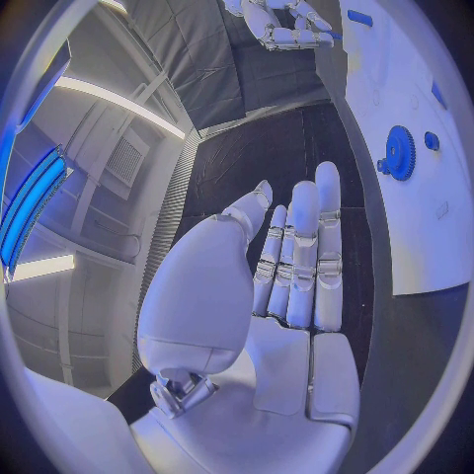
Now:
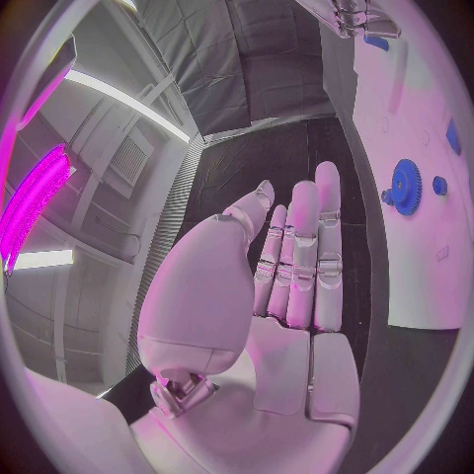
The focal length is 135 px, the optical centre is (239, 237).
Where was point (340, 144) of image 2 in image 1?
[336, 129]
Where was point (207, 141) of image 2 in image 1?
[203, 135]
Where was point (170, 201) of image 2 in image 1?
[168, 199]
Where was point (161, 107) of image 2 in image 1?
[155, 105]
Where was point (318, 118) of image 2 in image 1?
[313, 105]
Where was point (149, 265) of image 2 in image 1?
[150, 263]
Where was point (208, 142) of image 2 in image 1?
[204, 136]
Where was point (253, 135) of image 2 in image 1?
[248, 126]
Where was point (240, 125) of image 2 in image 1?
[235, 117]
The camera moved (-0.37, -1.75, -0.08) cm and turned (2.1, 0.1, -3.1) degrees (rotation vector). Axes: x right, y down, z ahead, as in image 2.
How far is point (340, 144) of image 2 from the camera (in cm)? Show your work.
Match in image 1: (336, 129)
Lens distortion: too large to triangulate
Depth ≈ 70.0 cm
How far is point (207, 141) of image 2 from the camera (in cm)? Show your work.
Match in image 1: (203, 135)
Lens distortion: too large to triangulate
Depth ≈ 152.7 cm
